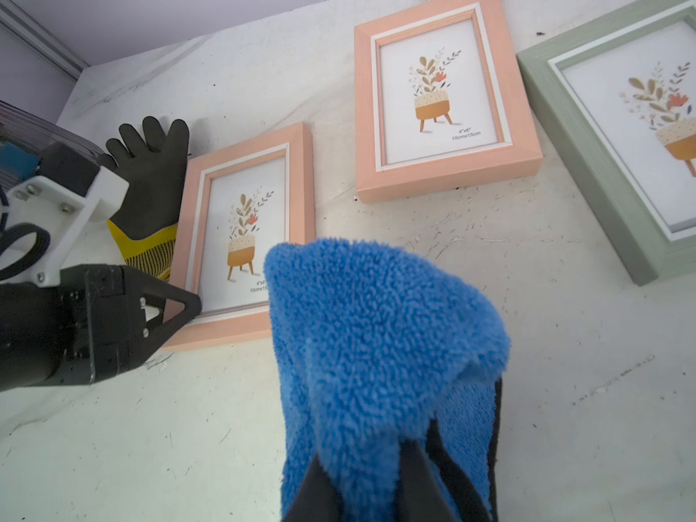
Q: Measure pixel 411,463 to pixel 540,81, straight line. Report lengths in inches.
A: 11.4 inches
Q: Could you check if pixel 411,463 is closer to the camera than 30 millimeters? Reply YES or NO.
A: NO
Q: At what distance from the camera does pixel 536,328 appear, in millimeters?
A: 191 millimeters
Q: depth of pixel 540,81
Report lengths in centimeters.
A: 23.4 centimeters
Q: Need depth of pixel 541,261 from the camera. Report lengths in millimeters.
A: 202 millimeters
